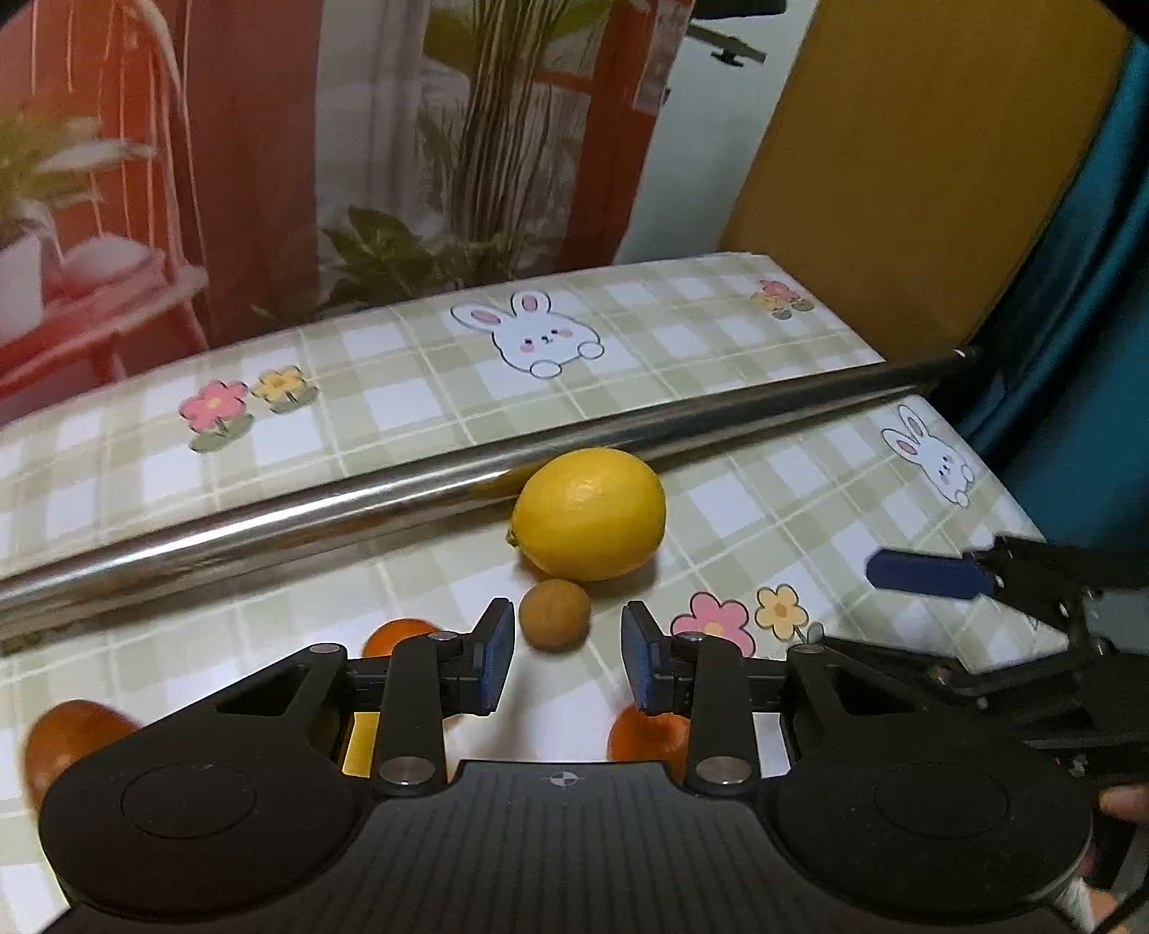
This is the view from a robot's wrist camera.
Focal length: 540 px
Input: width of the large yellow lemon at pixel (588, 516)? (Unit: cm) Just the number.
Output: 5.8
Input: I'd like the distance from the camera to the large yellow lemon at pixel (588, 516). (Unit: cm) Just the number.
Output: 19.8
